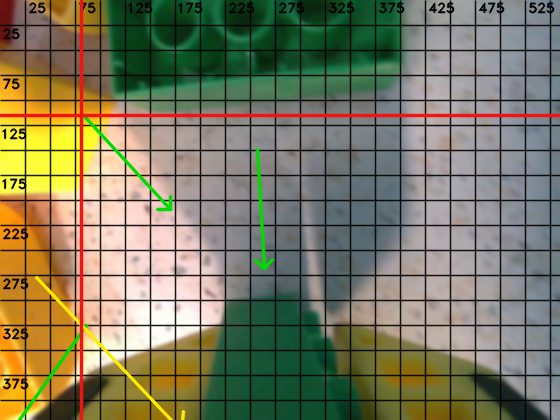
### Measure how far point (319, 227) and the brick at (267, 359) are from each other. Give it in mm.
42 mm.

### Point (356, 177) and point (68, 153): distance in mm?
82 mm.

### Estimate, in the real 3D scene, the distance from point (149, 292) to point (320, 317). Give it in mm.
54 mm.

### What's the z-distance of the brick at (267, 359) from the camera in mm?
64 mm.

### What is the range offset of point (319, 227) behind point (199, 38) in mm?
20 mm.

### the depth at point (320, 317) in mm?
98 mm.

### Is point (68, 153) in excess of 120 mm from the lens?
No.

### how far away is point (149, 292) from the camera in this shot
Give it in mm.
108 mm.

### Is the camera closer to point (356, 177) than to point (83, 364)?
Yes.

